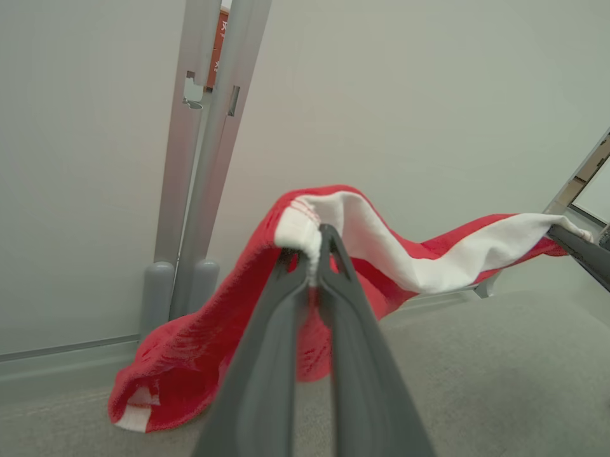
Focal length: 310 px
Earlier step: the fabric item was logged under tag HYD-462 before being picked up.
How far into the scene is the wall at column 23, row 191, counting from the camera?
12.1 in

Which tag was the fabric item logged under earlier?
It was logged under tag HYD-462.

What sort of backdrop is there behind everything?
Plain pale grey panels with metal posts

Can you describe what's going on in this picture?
A red and white piece of fabric is held up by a dark gripper in the foreground, and another dark tool holds its far end on the right. Part of the fabric hangs down towards a grey surface. Behind it are pale panels and upright metal posts.

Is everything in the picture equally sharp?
No, the closest gripper parts are blurry

